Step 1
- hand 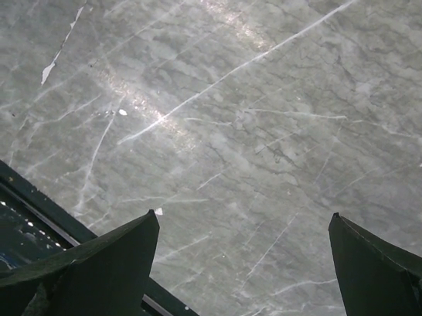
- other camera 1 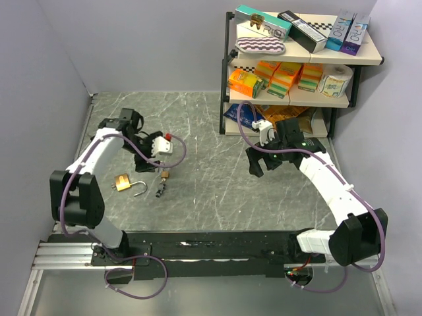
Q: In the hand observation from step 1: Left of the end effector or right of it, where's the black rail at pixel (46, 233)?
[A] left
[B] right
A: [A] left
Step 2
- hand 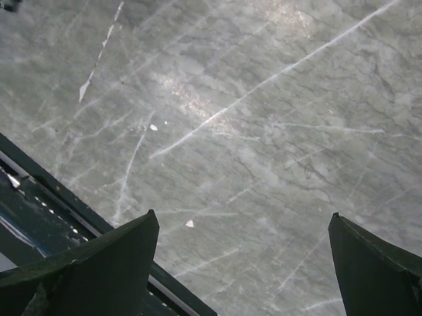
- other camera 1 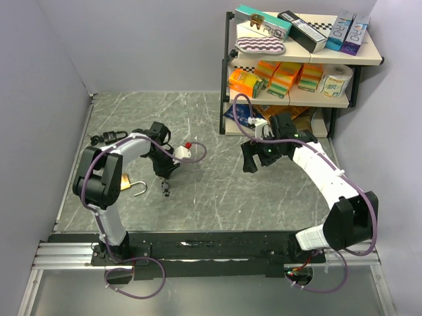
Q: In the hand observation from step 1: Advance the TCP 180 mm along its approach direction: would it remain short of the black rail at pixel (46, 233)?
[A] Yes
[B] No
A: [B] No
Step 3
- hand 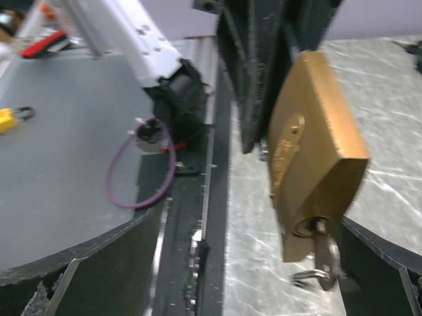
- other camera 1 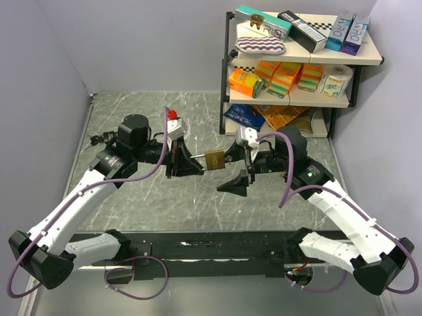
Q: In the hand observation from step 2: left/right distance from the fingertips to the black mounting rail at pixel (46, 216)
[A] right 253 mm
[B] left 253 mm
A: [B] left 253 mm
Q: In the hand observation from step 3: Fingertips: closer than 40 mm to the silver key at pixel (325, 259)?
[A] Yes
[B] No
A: [B] No
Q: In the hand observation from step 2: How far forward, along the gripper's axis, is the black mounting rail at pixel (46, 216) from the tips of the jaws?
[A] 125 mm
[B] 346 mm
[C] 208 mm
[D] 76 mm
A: [A] 125 mm
